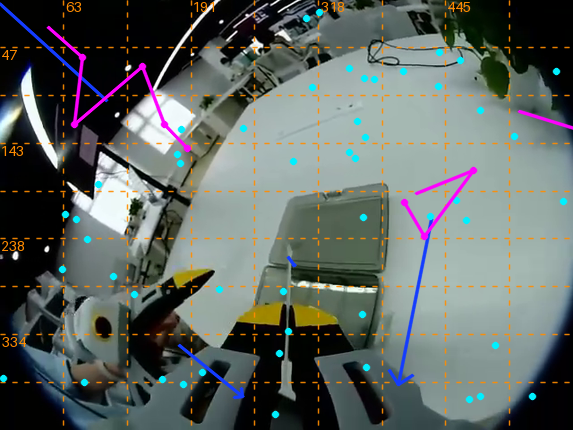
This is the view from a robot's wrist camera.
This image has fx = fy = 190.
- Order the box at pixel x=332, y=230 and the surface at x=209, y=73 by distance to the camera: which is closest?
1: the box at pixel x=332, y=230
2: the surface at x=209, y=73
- 1
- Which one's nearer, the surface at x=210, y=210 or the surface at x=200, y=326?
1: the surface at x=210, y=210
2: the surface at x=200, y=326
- 2
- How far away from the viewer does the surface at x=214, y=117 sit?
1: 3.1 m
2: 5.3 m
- 1
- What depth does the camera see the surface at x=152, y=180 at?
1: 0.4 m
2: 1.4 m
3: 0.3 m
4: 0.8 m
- 4
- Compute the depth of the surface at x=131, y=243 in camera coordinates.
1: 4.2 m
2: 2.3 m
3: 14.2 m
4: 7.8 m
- 2
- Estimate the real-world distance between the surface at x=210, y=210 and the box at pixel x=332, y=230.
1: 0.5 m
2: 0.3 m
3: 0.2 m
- 1
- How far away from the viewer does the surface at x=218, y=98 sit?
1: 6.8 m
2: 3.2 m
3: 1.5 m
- 2
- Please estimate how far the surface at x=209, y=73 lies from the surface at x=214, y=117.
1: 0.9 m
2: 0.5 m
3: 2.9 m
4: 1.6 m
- 3
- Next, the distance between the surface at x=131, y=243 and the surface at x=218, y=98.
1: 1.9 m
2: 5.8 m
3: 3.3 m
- 3
